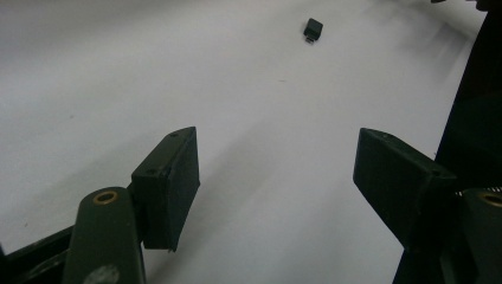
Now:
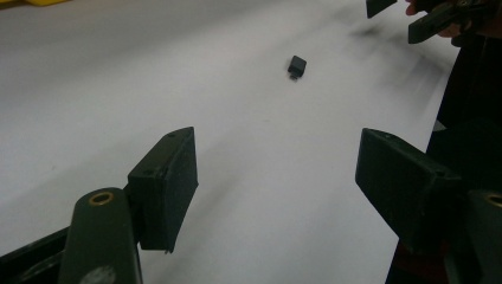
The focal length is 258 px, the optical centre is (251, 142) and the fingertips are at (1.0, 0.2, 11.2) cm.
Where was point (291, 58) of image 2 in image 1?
[306, 21]
